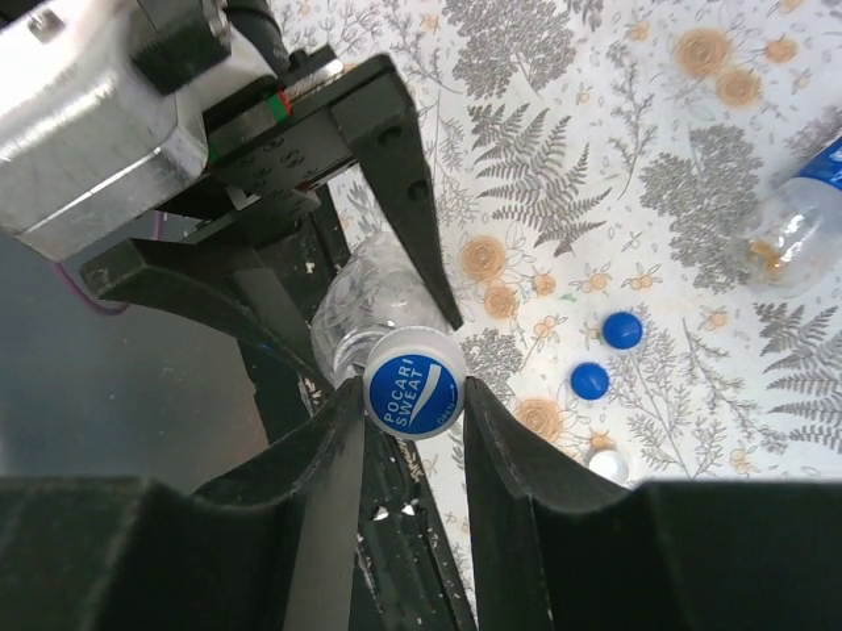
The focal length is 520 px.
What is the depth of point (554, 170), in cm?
43.8
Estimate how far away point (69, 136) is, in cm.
8.8
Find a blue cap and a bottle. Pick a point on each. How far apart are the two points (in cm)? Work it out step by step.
Blue cap: at (624, 327), depth ≈ 40.7 cm
Bottle: at (351, 335), depth ≈ 19.6 cm
Difference across the image ≈ 18.6 cm
Depth difference = 40.7 − 19.6 = 21.1 cm
Total distance = √(difference across the image² + depth difference²) = √(18.6² + 21.1²) = 28.1 cm
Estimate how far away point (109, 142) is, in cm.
9.1
